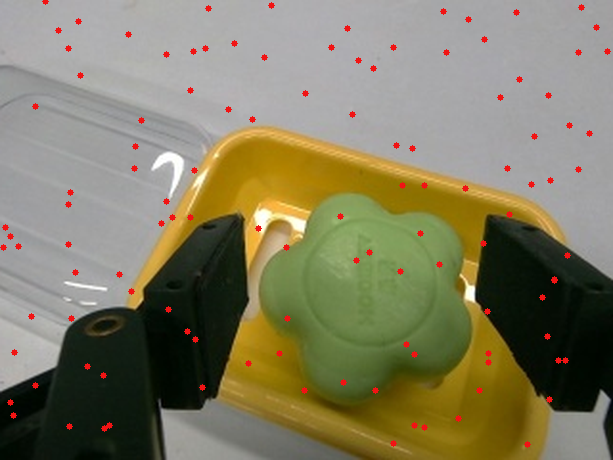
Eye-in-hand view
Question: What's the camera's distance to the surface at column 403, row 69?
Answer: Around 8.2 in.

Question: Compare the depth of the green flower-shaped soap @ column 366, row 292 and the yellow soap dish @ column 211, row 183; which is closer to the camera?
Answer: The green flower-shaped soap.

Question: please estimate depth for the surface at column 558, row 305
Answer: Around 2.8 in.

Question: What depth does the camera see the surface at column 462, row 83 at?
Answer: Around 8.0 in.

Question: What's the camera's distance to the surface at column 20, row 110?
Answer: Around 8.5 in.

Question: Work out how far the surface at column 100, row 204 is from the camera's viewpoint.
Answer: Around 7.5 in.

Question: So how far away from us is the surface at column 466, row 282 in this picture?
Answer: Around 6.0 in.

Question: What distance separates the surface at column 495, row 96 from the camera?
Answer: Around 7.8 in.

